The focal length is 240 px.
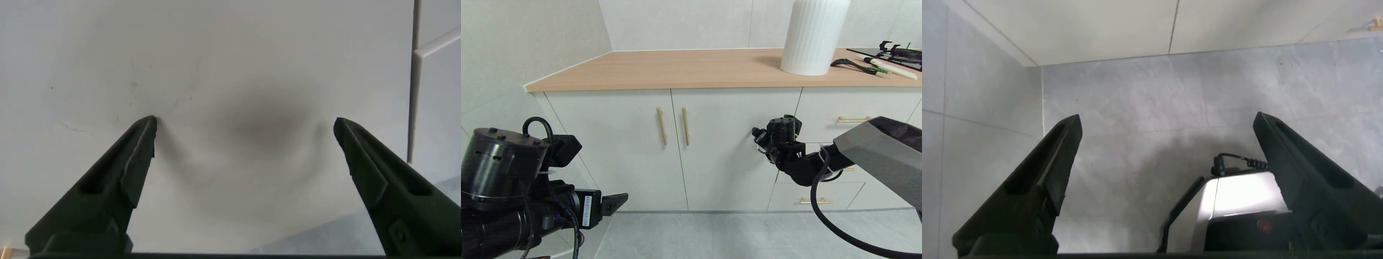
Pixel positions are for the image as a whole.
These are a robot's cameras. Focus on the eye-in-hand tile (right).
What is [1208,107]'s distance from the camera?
2.632 feet

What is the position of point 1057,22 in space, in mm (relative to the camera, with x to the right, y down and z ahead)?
(-196, -233, 492)

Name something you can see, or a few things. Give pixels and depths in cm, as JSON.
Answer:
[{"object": "grey floor tiles", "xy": [1160, 101], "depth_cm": 80.3}]

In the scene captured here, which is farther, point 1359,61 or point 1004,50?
point 1359,61

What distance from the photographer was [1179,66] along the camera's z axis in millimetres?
819

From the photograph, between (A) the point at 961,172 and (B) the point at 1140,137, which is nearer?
(A) the point at 961,172

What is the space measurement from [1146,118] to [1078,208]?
1.198ft

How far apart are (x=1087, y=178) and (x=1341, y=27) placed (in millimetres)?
895

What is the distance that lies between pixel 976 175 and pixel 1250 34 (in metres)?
0.745

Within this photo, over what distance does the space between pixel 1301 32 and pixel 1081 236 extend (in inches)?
35.77

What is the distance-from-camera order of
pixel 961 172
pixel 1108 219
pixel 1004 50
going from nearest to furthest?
pixel 961 172 → pixel 1004 50 → pixel 1108 219

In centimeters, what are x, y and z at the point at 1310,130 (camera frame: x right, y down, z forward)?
(54.2, -0.8, 80.0)

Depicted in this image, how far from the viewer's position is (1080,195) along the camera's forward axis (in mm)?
765

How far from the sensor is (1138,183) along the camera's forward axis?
76.8 cm

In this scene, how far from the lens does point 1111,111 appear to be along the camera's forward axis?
79.6 cm

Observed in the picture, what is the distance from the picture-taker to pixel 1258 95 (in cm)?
81.1

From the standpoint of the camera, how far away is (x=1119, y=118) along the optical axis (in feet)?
2.604

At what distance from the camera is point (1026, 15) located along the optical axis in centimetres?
46.0
